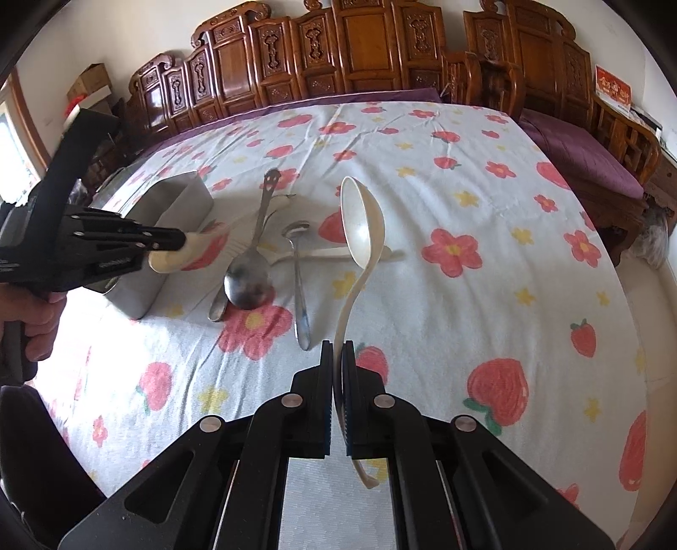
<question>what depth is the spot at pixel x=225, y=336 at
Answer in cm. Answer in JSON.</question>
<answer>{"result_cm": 20.1}</answer>
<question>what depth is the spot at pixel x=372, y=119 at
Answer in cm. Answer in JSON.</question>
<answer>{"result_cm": 42.2}</answer>
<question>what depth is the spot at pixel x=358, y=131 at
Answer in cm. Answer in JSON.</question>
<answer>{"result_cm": 39.2}</answer>
